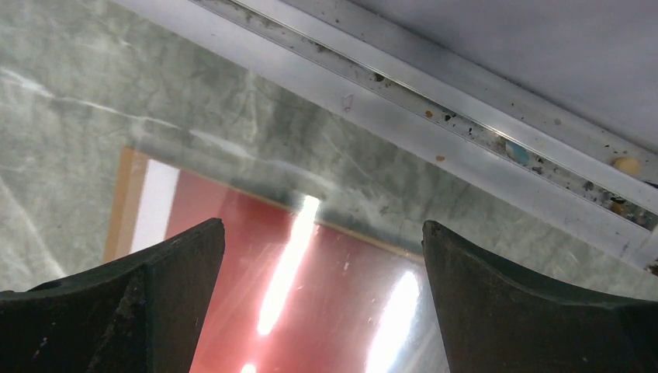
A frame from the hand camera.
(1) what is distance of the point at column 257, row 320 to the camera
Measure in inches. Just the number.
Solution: 7.2
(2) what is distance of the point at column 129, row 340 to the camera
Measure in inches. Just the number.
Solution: 3.2
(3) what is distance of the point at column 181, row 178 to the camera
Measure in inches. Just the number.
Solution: 6.8
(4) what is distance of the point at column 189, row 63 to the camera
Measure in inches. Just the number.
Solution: 6.3
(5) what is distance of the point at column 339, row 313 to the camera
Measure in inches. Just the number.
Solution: 6.9
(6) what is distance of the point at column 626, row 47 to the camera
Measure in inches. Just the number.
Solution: 6.1
